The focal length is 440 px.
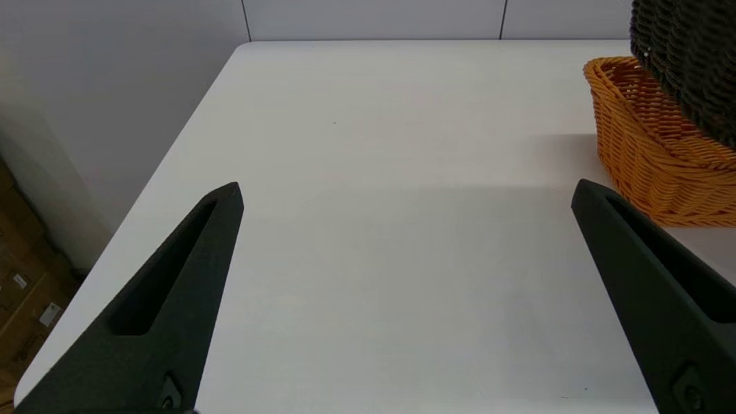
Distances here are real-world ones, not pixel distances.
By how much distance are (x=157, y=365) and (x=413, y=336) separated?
255mm

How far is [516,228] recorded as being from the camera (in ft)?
1.268

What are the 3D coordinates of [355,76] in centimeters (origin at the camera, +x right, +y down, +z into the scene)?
(-1.7, -17.8, 60.3)

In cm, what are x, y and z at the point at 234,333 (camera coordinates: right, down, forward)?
(-9.4, 9.0, 31.5)

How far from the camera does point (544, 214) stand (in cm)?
40.0

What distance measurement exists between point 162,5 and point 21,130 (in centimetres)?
40.2

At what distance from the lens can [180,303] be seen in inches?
3.25

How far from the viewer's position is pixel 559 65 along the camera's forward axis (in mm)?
620

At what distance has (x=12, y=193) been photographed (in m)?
0.911

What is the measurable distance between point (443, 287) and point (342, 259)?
8.5cm

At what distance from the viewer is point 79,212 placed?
96.0cm

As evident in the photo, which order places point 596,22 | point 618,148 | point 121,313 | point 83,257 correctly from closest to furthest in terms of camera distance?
point 121,313 < point 618,148 < point 596,22 < point 83,257

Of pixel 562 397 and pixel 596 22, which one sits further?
pixel 596 22

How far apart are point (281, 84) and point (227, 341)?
37.8 centimetres

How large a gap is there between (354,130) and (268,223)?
166 mm

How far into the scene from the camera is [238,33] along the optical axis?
68.2cm

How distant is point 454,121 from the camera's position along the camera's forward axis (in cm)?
51.6

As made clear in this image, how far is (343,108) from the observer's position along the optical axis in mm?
539

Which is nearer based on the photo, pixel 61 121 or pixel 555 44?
pixel 555 44

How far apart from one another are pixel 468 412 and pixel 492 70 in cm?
48.0

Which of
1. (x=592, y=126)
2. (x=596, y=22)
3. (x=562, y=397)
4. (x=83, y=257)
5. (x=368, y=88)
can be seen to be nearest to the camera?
(x=562, y=397)

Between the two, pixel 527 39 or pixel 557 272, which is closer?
pixel 557 272

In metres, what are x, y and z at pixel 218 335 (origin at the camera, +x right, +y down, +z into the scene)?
(-0.106, 0.091, 0.314)
